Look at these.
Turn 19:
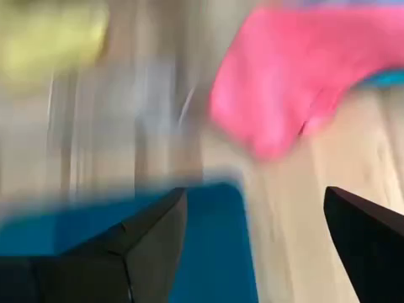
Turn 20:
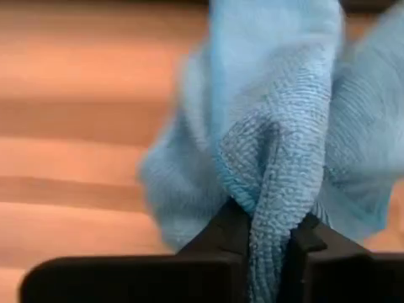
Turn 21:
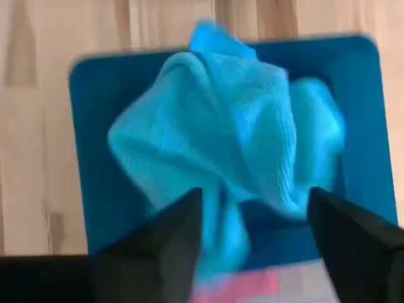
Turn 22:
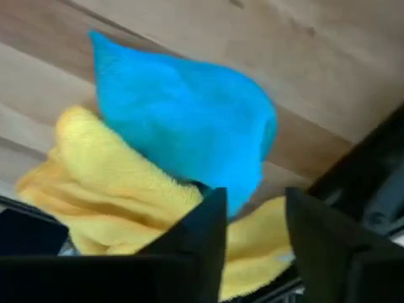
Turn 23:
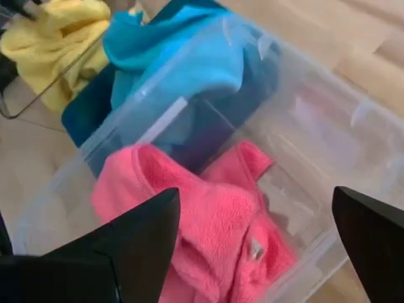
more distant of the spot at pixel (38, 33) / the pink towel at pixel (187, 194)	The spot at pixel (38, 33).
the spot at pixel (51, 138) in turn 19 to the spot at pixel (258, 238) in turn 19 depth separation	0.10 m.
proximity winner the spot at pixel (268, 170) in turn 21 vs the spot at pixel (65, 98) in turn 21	The spot at pixel (268, 170) in turn 21.
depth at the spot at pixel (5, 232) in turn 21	0.30 m.
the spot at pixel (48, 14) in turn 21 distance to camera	0.30 m.
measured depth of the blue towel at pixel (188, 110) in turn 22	0.17 m.
